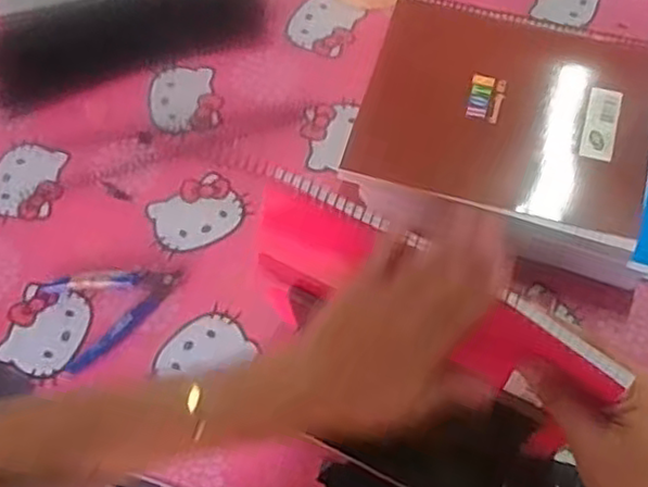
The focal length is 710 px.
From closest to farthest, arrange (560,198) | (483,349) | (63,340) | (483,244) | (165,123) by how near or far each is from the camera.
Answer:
(483,244), (483,349), (560,198), (63,340), (165,123)

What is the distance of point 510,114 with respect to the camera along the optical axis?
61.3 centimetres

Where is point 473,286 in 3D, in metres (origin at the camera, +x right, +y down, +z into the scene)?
(0.085, 0.024, 0.399)

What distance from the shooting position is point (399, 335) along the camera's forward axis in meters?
0.429

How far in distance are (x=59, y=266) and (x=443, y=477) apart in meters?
0.394

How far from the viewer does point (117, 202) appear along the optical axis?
0.701m

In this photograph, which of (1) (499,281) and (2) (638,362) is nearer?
(1) (499,281)

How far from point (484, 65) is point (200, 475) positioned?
16.75 inches

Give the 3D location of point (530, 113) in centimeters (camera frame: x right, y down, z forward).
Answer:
(18.2, -11.5, 61.1)

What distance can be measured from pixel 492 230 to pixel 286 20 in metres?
0.468

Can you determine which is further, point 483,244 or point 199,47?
point 199,47

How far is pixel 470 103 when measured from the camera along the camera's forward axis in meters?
0.617

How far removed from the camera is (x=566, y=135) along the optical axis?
1.972ft

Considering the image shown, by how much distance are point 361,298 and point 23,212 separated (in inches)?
16.31

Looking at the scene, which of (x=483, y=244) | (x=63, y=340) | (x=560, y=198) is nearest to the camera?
(x=483, y=244)

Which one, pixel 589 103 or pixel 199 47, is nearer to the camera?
pixel 589 103

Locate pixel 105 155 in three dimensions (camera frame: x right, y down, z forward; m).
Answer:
(-0.213, -0.086, 0.723)

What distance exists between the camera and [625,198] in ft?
1.888

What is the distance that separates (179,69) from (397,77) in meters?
0.260

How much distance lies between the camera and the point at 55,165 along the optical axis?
2.373 feet

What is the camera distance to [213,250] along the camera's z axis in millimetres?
670

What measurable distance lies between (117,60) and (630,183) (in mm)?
524

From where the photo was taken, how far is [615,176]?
22.98 inches
